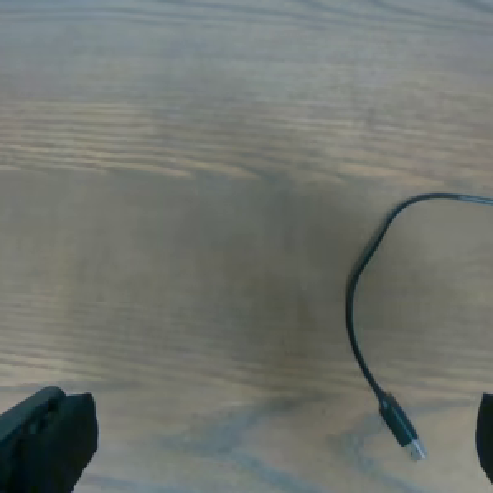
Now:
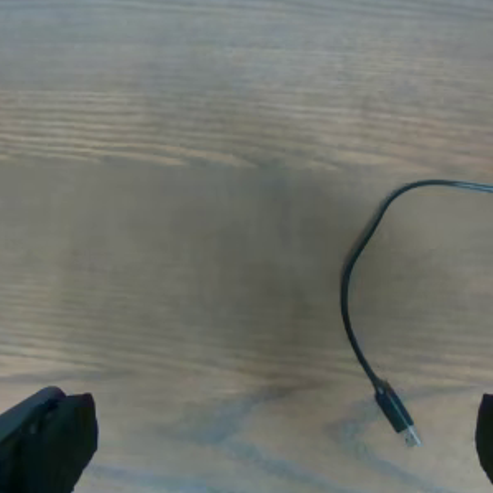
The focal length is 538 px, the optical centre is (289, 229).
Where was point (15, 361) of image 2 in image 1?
[22, 371]
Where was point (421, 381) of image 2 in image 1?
[425, 395]
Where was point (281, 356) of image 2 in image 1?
[285, 369]
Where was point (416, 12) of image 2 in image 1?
[421, 26]
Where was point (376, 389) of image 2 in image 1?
[381, 402]
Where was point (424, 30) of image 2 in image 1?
[430, 44]
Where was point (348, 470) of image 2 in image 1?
[352, 484]
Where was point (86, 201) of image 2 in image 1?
[93, 212]
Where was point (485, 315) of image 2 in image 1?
[490, 329]
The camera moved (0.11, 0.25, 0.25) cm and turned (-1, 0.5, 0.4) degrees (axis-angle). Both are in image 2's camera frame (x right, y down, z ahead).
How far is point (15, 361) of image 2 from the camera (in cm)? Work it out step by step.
Same point in image 1: (22, 371)
Lens distortion: small
Without the rotation = (22, 371) rotated by (1, -0.5, -0.4) degrees = (18, 363)
Shift in x = 18 − 15 = 3 px, too small to triangulate
Depth ≈ 39.6 cm
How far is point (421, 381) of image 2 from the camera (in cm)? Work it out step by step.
Same point in image 1: (425, 395)
Lens distortion: small
Without the rotation = (425, 395) rotated by (1, -0.5, -0.4) degrees = (420, 383)
Shift in y = 383 − 381 = 2 px, too small to triangulate
Depth ≈ 38.7 cm
